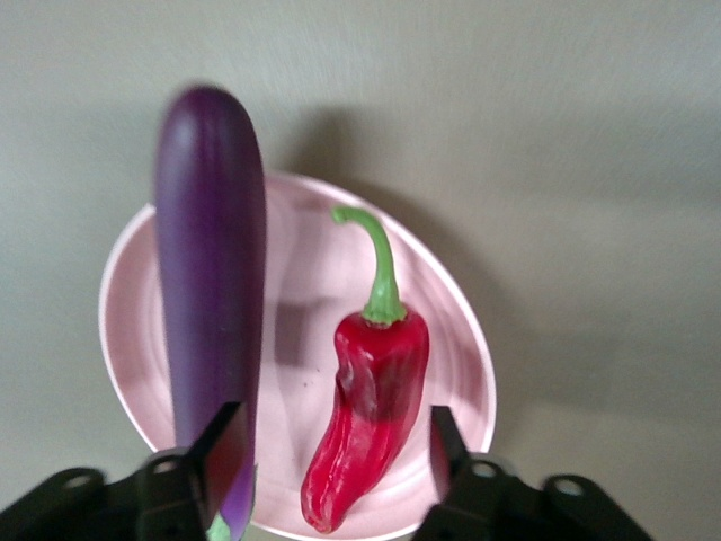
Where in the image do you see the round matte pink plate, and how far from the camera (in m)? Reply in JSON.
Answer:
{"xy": [456, 338], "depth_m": 0.177}

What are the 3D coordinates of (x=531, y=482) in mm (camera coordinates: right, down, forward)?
(82, 102, 213)

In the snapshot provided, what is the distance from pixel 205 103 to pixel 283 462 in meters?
0.192

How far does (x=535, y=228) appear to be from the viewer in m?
0.173

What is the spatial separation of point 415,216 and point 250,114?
84 millimetres

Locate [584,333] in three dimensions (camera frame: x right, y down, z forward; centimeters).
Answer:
(9.2, 2.4, 18.1)

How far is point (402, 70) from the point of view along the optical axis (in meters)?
0.166

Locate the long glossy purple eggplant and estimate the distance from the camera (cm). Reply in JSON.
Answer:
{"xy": [208, 283], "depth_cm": 14.9}

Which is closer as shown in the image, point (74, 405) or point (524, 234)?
point (524, 234)

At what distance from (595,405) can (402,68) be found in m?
0.164

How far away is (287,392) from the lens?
0.734 feet

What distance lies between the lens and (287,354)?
0.710 feet

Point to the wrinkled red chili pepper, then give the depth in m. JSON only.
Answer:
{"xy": [371, 419], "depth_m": 0.173}

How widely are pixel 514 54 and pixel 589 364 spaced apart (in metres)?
0.128

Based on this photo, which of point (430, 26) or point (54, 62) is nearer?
point (430, 26)

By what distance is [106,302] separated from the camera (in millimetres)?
211

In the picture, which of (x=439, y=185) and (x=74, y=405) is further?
(x=74, y=405)

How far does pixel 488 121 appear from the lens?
6.47 inches

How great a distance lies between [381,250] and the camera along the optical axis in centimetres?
15.5

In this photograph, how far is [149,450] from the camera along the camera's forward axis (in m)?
0.284
